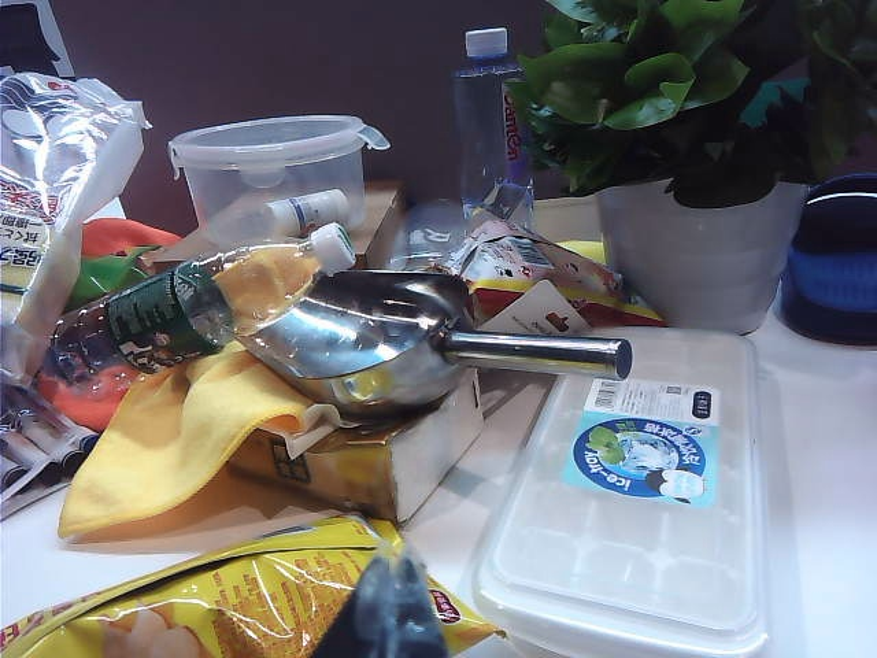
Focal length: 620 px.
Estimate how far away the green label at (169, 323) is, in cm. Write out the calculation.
Real size: about 5.8 cm
Edge pixels: (150, 278), (185, 358)
Size in the image = sqrt((185 - 150)^2 + (358 - 278)^2) = 87 px
Depth = focal length * real size / size in the image = 620 * 5.8 / 87 = 41.3 cm
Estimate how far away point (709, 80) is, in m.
0.316
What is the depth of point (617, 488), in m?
0.292
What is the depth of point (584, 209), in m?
0.667
